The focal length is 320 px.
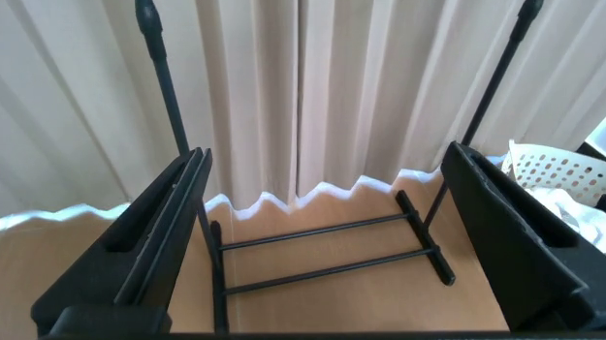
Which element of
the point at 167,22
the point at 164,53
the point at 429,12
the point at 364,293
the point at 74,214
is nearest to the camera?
the point at 164,53

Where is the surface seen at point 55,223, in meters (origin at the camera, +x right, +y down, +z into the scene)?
(-0.955, 0.206, 1.218)

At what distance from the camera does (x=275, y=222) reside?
48.82 inches

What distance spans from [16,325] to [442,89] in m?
1.549

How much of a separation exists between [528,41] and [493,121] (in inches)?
12.75

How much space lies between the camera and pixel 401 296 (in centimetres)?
102.9

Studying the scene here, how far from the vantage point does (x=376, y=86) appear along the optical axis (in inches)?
41.61

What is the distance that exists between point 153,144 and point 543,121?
153.2cm

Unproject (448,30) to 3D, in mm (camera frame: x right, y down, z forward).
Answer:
(444, -427, 964)

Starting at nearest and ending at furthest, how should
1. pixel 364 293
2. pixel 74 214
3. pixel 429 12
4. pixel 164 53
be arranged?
1. pixel 164 53
2. pixel 429 12
3. pixel 364 293
4. pixel 74 214

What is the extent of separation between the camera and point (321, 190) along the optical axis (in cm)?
135.1

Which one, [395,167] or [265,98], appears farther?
[395,167]

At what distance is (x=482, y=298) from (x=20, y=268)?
5.072ft

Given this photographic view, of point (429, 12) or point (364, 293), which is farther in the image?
point (364, 293)

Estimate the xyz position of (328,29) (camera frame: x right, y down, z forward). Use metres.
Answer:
(0.069, -0.386, 0.870)

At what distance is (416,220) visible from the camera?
121.6 centimetres

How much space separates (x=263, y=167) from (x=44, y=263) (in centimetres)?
82.7

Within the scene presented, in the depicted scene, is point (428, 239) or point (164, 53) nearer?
point (164, 53)

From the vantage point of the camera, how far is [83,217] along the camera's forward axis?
123.6 centimetres

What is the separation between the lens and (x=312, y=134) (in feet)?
3.554

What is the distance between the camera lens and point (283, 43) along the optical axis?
0.826 m

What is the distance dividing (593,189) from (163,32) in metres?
1.427

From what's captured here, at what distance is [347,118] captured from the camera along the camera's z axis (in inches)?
42.45
